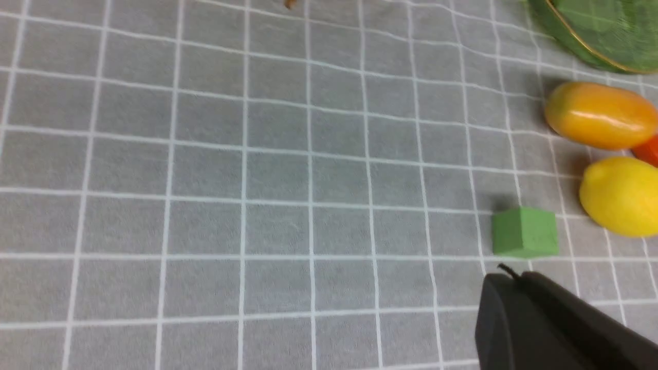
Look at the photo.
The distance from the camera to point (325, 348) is 12.0 in.
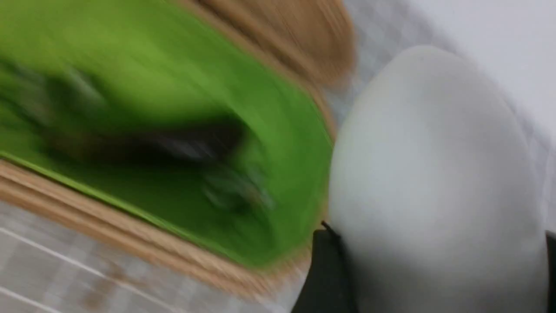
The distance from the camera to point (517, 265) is 3.8 in.
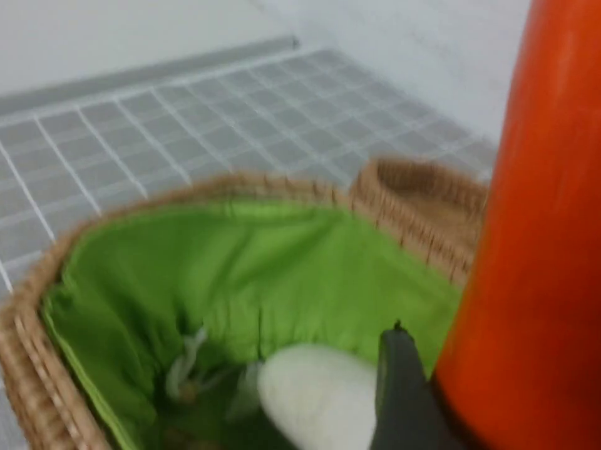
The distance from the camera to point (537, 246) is 3.5 in.
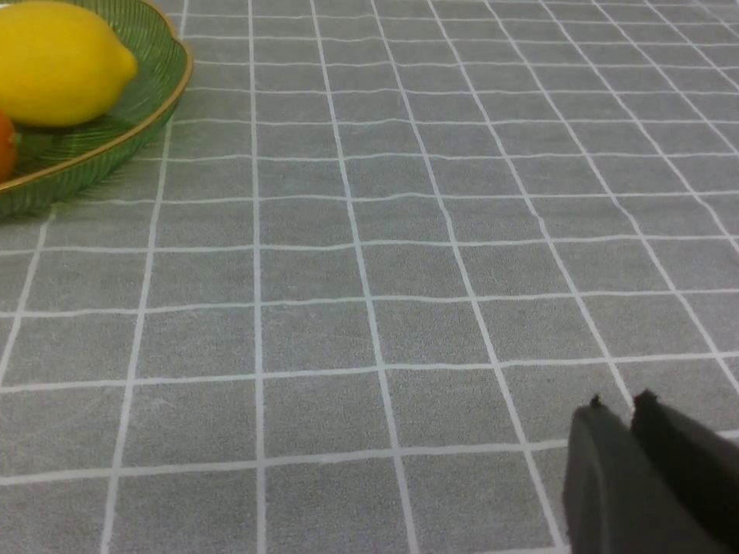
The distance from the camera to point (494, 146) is 16.7 in.
